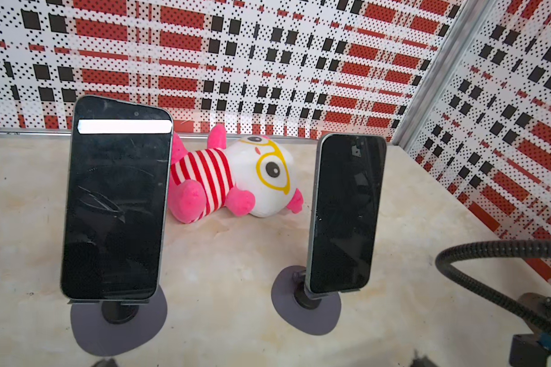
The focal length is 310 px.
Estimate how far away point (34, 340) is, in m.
0.26
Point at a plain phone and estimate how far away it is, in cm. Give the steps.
Location: (122, 134)
Endpoints: (107, 300), (124, 102)
Size in pixels = √((124 − 107)² + (300 − 102)²) = 199 px
Physical size ≈ 14.6 cm
Depth = focal length × physical size / size in pixels = 310 × 14.6 / 199 = 22.7 cm
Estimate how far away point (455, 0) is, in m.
0.61
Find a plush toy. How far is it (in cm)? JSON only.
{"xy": [239, 177], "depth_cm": 39.1}
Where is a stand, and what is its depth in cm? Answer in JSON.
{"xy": [113, 326], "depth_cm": 28.4}
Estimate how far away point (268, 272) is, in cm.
37.3
